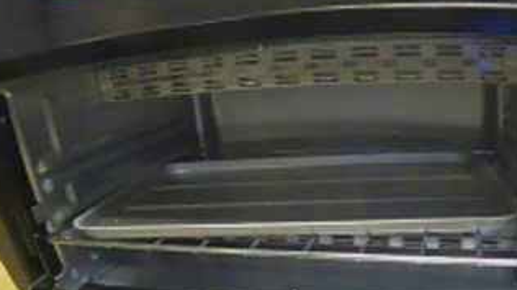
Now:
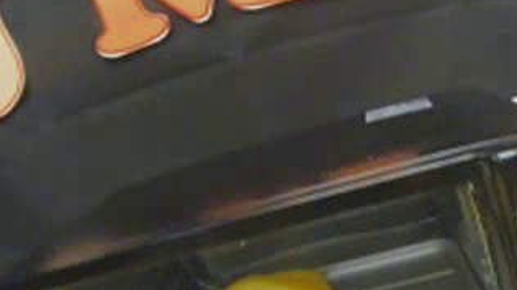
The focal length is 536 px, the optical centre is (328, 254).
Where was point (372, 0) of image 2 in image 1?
out of view
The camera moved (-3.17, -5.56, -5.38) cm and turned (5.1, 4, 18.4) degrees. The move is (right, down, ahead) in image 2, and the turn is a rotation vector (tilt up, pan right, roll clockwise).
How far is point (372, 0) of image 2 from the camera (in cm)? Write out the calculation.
Match in image 1: out of view, so can't triangulate
Depth by eye ≈ 69.7 cm
